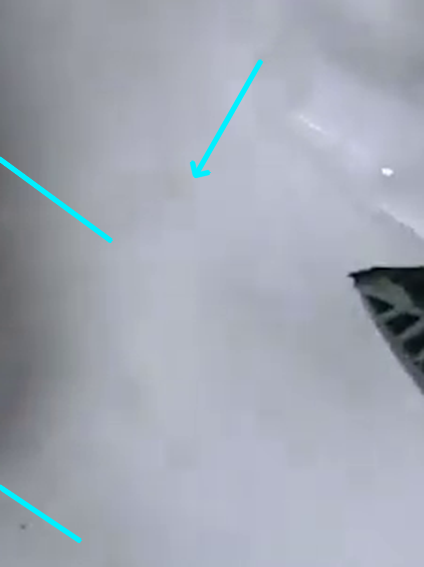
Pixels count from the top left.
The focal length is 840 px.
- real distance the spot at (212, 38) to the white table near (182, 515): 3.2 inches
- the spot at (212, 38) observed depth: 5.3 inches
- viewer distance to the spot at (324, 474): 6.4 inches
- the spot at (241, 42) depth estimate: 5.3 inches
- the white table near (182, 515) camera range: 5.9 inches
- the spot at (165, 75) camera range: 5.2 inches
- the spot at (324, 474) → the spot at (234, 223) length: 2.1 inches
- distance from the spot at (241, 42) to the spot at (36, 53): 1.3 inches
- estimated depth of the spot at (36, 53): 4.8 inches
